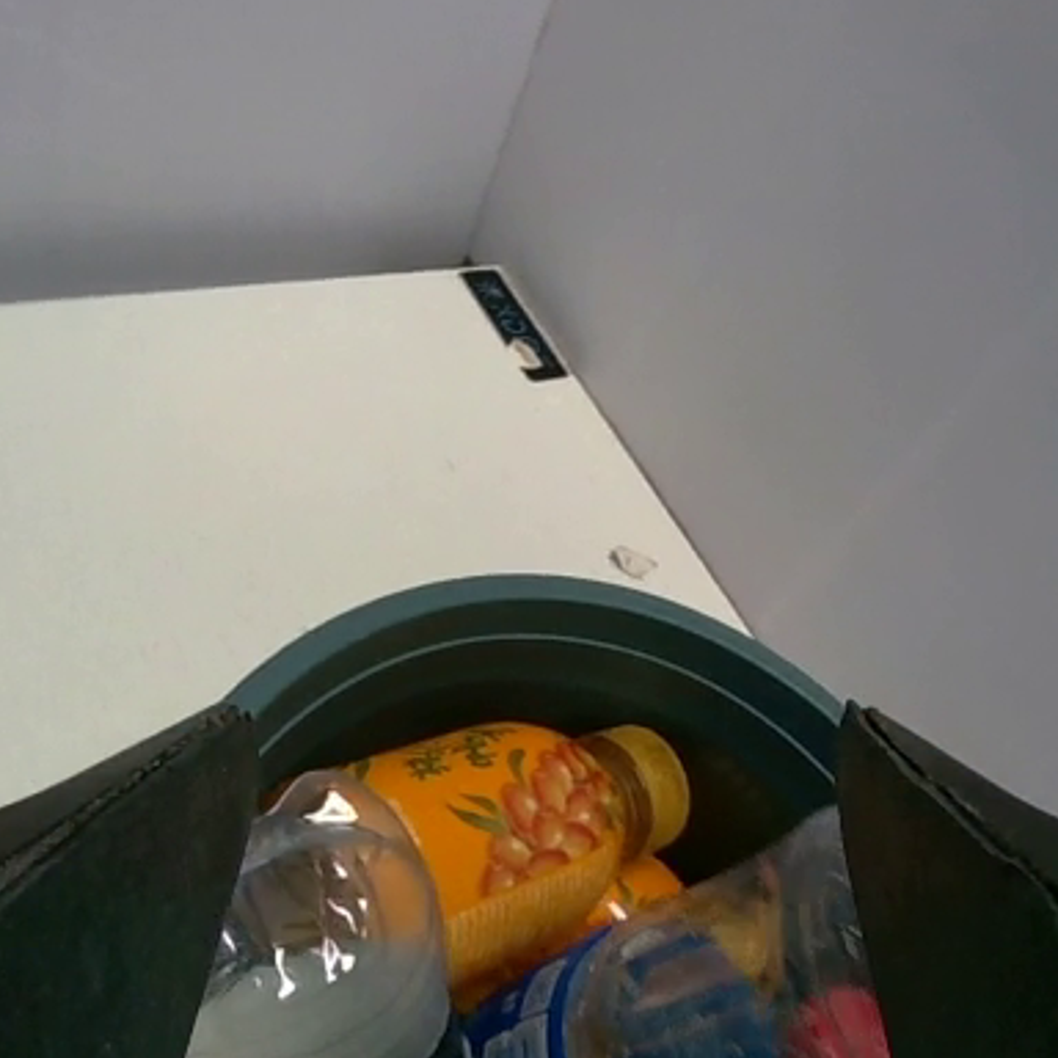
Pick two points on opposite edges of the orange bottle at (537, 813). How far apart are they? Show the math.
Actual size ≈ 5.6 cm
Edge pixels: (495, 725), (586, 916)
Apparent size = sqrt((586 - 495)^2 + (916 - 725)^2) = 212 px
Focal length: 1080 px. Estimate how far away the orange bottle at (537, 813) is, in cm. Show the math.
Distance = focal length * actual size / apparent size = 1080 * 5.6 / 212 = 28.5 cm
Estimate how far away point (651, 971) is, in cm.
24.2
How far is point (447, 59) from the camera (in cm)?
68.0
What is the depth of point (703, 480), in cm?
68.1
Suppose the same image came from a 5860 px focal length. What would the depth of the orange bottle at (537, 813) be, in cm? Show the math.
Distance = focal length * actual size / apparent size = 5860 * 5.6 / 212 = 154.8 cm
